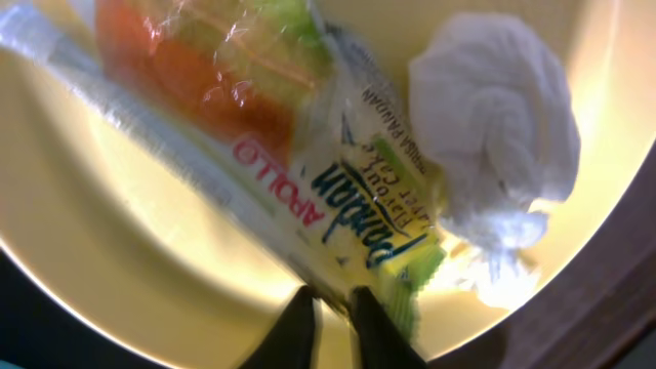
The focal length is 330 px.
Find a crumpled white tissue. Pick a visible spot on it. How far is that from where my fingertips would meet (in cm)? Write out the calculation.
Where the fingertips would meet: pixel (327, 303), depth ≈ 9.5 cm
Crumpled white tissue: pixel (502, 134), depth ≈ 9.3 cm
Ahead = object depth - fingertip depth = 9.3 - 9.5 = -0.2 cm
Right of the fingertips ≈ 4.9 cm
Down from the fingertips ≈ -4.8 cm
Straight-line distance = √(ahead² + right² + down²) = √((-0.2)² + 4.9² + (-4.8)²) = 6.9 cm
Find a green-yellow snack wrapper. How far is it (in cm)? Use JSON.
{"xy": [349, 195], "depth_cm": 9.2}
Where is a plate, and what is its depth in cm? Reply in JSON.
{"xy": [114, 236], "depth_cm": 8.9}
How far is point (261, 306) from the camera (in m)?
0.112
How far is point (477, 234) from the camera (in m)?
0.102
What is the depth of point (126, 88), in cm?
7.2
